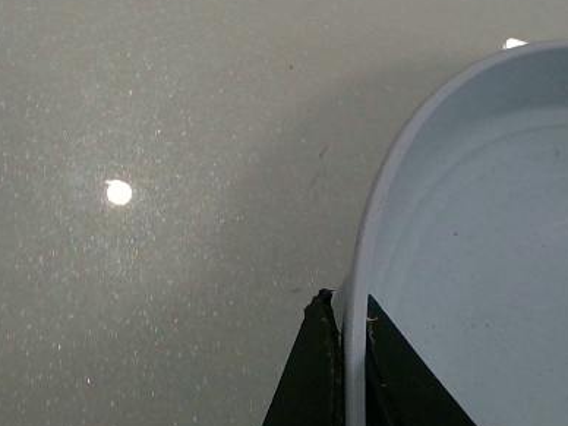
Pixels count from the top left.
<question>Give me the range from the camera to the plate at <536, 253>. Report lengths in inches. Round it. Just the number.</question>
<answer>5</answer>
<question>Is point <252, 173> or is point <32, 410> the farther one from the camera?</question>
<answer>point <252, 173></answer>
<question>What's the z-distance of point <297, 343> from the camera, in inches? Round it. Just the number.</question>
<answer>3</answer>
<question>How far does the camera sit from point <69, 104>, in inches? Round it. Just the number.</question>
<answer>5</answer>
